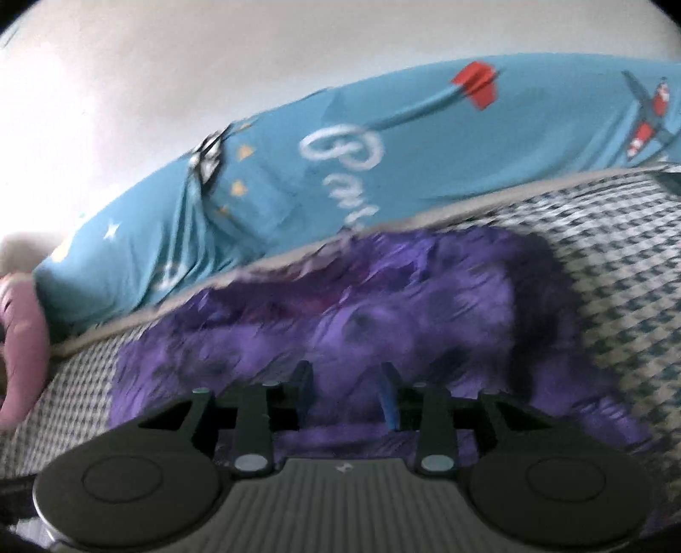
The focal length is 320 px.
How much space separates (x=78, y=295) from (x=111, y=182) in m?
0.211

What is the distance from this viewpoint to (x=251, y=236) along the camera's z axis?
0.358 metres

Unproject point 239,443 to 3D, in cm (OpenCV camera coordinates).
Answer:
(-2.3, 3.3, 6.3)

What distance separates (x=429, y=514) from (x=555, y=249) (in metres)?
0.269

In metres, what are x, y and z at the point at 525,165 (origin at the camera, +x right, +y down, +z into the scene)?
(0.207, -0.148, 0.296)

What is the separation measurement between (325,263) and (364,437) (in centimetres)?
16.9

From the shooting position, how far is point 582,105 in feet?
0.834

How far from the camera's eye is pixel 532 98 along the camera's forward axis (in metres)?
0.264

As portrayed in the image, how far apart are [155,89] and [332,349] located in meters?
0.441

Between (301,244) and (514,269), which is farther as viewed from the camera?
(301,244)

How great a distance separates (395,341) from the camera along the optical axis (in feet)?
0.657

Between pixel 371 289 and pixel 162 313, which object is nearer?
pixel 371 289

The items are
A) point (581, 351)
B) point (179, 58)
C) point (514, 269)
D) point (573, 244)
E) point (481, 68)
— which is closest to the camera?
point (581, 351)

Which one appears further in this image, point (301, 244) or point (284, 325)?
point (301, 244)

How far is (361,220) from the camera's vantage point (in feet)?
1.129

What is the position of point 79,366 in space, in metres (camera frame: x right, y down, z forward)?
(-0.433, 0.116, 0.379)

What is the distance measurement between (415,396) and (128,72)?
21.22 inches

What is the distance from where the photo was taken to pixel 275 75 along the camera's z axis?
33.8 centimetres

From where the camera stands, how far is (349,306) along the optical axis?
0.238 meters

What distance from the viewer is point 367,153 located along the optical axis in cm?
31.1

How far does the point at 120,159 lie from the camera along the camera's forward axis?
386 mm

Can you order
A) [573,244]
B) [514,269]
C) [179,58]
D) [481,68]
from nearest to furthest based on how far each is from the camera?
[514,269] → [573,244] → [481,68] → [179,58]

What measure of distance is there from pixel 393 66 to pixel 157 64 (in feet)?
1.090
